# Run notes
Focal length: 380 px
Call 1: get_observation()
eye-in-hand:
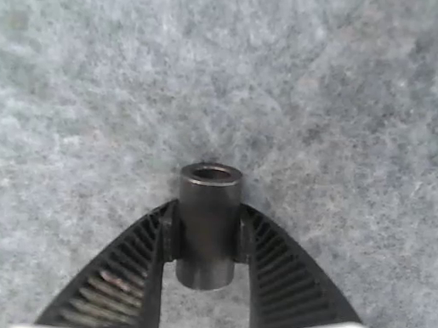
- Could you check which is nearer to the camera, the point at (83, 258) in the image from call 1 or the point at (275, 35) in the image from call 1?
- the point at (275, 35) in the image from call 1
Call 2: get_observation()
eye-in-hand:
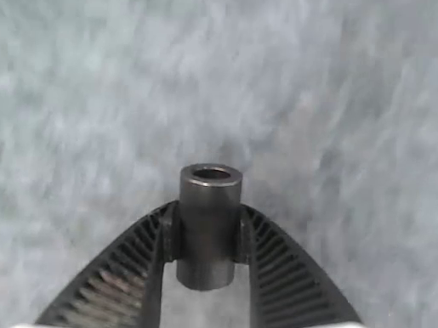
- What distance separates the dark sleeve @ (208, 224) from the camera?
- 10.9 cm
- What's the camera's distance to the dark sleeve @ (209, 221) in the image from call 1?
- 10.8 cm
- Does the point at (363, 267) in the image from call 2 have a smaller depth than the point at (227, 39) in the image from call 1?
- no
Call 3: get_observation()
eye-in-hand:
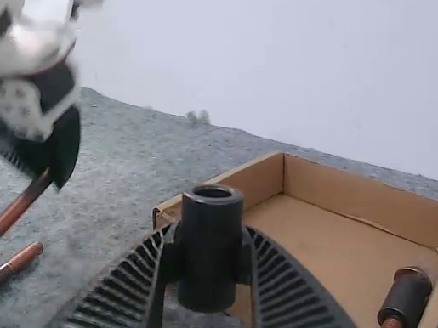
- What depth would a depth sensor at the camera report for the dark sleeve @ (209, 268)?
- 11.1 cm
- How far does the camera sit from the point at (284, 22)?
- 43.1 cm
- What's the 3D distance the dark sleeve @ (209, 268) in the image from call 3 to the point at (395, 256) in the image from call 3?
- 20.9 cm
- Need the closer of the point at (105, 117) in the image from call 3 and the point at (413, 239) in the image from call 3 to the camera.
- the point at (413, 239) in the image from call 3
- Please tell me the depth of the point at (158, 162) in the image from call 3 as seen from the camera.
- 41.8 cm
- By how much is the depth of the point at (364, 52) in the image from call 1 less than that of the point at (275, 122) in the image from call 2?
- 2.7 cm
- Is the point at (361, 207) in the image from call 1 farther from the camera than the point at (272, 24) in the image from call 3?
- no
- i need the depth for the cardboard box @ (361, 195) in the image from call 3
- 30.4 cm
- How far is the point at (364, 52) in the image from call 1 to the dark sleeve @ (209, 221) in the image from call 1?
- 6.4 cm
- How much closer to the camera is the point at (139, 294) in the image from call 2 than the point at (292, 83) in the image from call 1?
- 2.1 cm
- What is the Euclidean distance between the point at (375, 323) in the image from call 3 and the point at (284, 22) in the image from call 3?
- 33.1 cm
